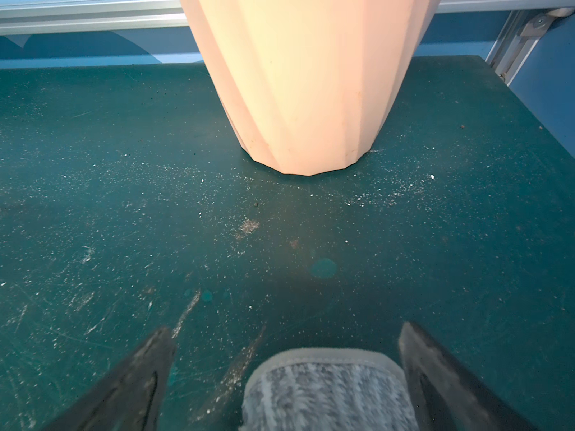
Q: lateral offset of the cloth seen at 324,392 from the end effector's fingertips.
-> 0.7 inches right
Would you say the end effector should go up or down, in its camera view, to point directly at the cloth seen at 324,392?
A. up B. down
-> B
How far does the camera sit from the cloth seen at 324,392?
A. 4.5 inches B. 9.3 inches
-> A
